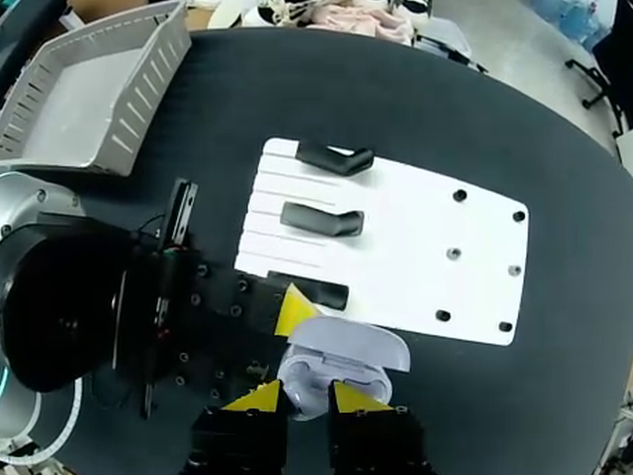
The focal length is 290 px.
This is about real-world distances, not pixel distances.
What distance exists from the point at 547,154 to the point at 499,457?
0.403 meters

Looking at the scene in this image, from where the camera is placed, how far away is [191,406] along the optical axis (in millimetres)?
248

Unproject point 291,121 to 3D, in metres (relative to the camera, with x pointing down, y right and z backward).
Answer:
(-0.125, -0.026, -0.295)

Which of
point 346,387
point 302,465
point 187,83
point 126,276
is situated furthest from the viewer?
point 187,83

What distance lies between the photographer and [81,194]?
11.27 inches

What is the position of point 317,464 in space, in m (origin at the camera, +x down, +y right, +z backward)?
(0.237, 0.003, -0.240)

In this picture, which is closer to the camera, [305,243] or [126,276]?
[126,276]

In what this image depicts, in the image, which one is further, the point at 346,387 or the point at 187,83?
the point at 187,83

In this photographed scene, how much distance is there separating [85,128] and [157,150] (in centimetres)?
16.1

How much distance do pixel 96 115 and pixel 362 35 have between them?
0.381m

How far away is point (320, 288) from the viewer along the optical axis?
23.4 centimetres

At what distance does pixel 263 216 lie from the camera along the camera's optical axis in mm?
270

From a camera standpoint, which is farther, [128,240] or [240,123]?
[240,123]

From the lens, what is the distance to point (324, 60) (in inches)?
12.21

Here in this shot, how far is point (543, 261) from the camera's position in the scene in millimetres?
272

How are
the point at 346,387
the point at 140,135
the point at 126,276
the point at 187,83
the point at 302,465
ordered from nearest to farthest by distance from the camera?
1. the point at 346,387
2. the point at 126,276
3. the point at 302,465
4. the point at 140,135
5. the point at 187,83

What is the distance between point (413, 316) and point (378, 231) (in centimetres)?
8.6

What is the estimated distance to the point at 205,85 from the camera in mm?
306

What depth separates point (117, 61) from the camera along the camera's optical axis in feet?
1.053

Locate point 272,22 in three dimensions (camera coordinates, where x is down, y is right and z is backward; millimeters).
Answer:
(-520, -99, -556)

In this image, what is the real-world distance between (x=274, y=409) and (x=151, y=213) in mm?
271

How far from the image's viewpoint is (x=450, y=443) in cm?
24.1

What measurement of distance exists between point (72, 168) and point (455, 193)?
0.401 meters
